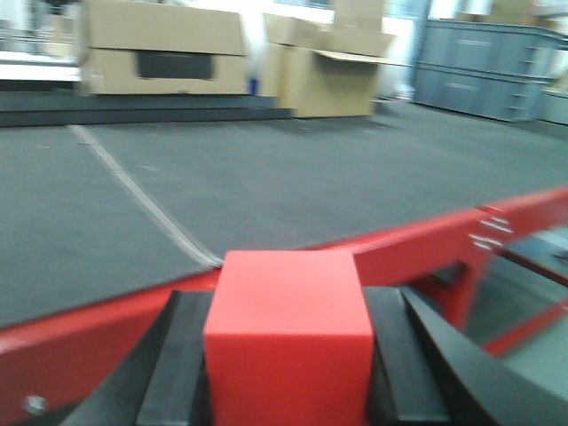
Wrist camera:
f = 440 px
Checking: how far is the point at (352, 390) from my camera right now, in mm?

91

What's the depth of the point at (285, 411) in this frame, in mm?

93

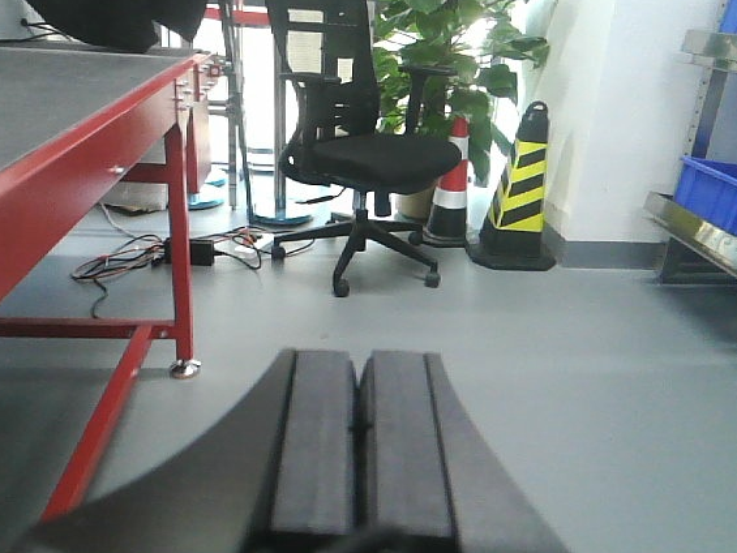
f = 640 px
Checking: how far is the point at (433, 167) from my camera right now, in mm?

2114

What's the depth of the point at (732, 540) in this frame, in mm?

1310

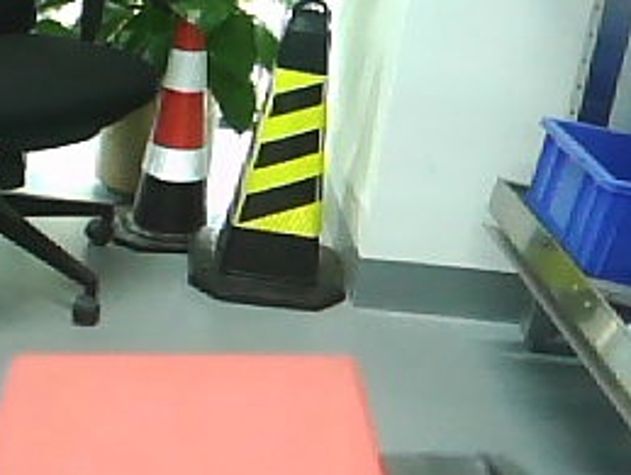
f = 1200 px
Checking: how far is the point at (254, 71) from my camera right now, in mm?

2787

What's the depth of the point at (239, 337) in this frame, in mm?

2315

